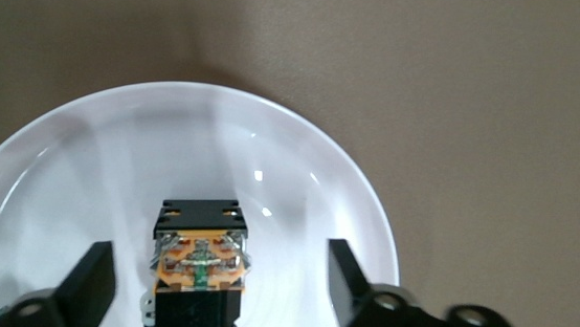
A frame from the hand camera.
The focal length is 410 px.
Query: Please say distance from gripper finger tip until the plate at (67, 138).
Result: 7.5 cm
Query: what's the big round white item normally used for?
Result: serving food
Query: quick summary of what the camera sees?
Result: A small black and orange block with clear plastic parts sits on a shiny white plate on a brownish surface, with two black gripper fingers at the bottom of the view.
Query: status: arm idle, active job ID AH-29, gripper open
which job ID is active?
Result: The active job ID is AH-29.
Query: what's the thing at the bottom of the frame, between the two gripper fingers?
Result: It's a black and orange block with clear plastic parts, like some kind of electrical component.
